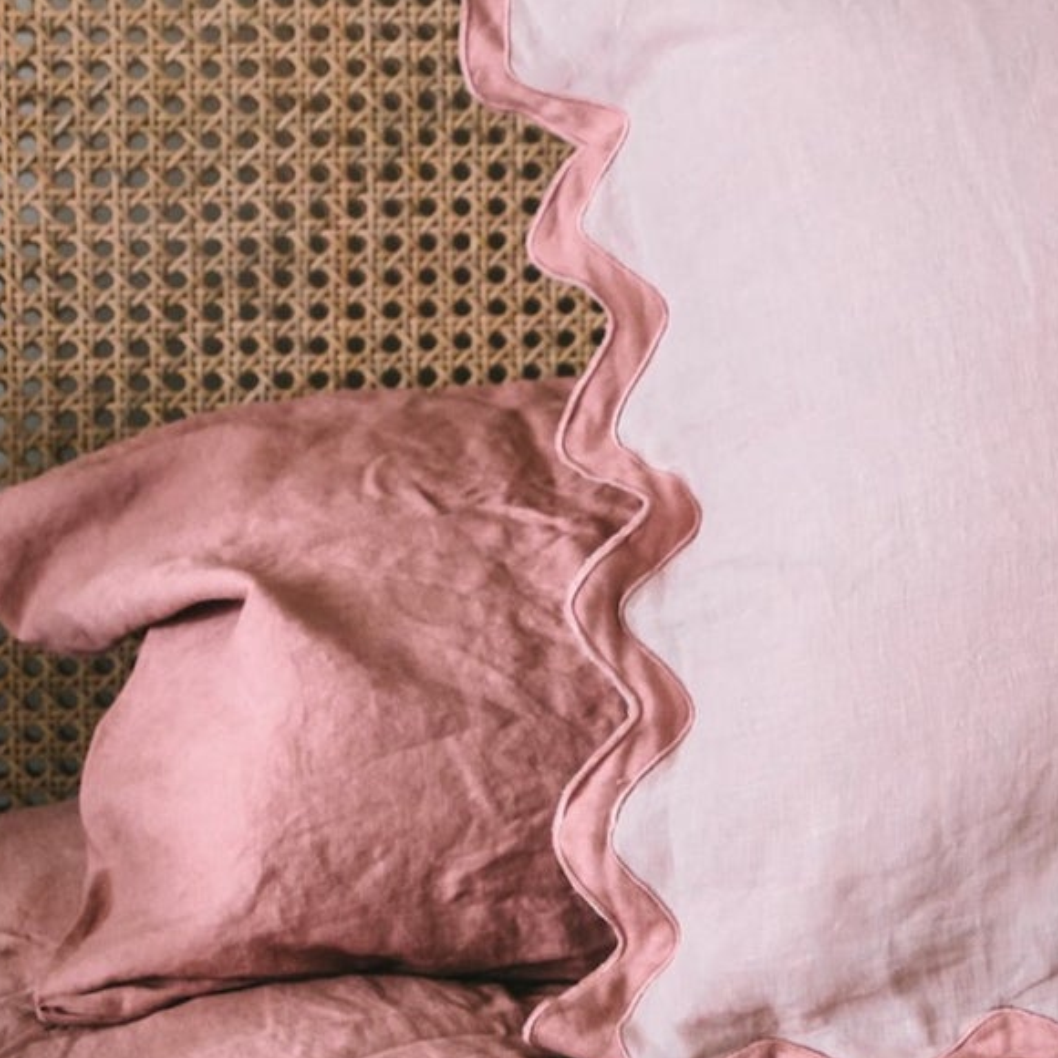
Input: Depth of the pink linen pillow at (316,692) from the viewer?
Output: 1.76 meters
